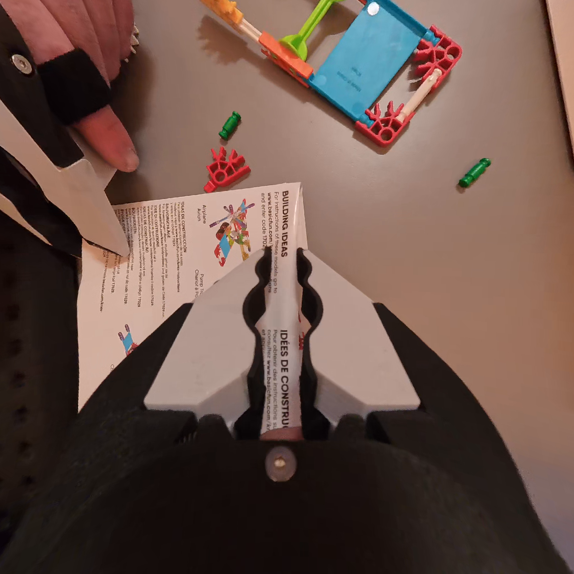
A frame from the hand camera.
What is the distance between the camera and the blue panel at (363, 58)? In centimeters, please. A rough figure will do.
15 cm or so.
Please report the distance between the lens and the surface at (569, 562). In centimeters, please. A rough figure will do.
Maybe 15 cm.
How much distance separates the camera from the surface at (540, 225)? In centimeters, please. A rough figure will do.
Looks like 15 cm.
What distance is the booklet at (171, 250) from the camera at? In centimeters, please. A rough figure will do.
It's about 17 cm away.
